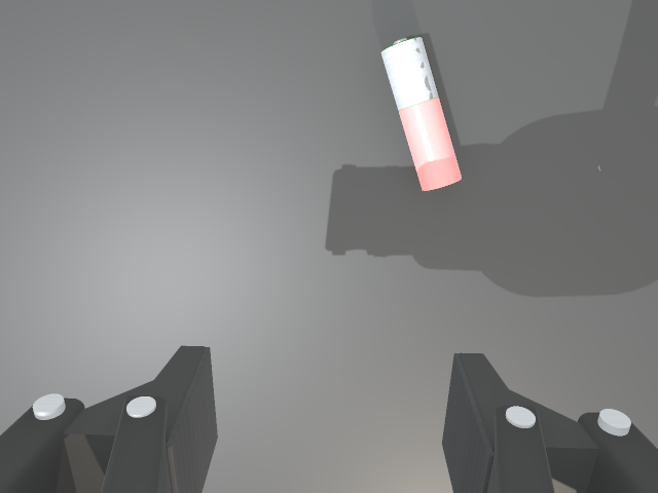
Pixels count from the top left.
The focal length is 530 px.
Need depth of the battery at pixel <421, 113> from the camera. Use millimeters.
Around 176 millimeters

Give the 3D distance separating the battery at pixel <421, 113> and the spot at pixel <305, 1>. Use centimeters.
Around 6 centimeters

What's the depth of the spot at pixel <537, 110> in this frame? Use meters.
Around 0.19 meters

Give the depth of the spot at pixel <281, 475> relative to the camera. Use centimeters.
Around 22 centimeters

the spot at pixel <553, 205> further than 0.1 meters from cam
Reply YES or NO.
YES

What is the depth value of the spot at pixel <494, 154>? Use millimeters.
Around 192 millimeters

